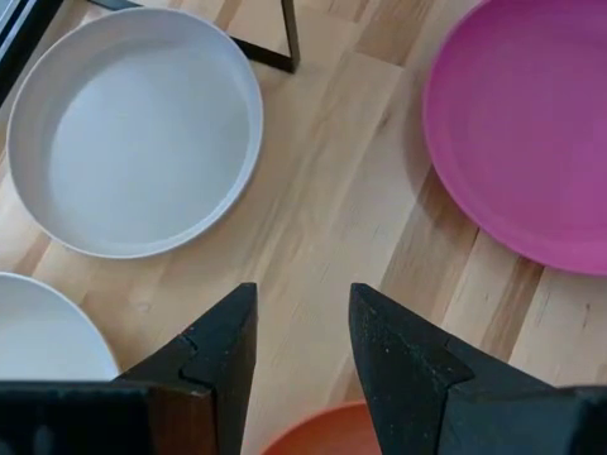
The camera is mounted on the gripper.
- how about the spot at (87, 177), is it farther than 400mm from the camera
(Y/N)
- N
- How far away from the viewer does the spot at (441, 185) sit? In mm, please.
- 282mm
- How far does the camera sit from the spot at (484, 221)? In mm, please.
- 258mm
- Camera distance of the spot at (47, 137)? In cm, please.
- 29.6cm
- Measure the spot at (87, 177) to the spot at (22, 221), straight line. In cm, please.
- 5.9cm
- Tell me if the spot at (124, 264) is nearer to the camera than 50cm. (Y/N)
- Y
